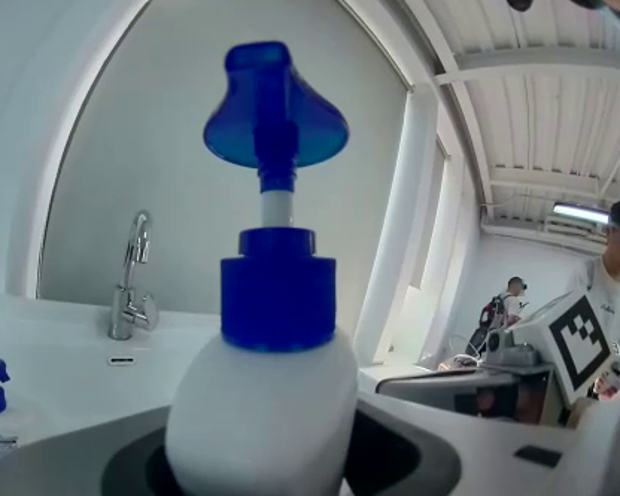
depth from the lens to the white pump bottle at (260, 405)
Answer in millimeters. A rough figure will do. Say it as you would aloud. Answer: fifty-seven millimetres
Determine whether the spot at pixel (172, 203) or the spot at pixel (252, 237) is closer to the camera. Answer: the spot at pixel (252, 237)
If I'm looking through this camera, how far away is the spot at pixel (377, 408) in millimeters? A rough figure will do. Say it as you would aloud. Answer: seventy-five millimetres
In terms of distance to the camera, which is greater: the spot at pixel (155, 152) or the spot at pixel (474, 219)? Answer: the spot at pixel (474, 219)
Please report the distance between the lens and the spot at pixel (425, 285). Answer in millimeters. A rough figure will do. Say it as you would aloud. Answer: two thousand one hundred seventy millimetres
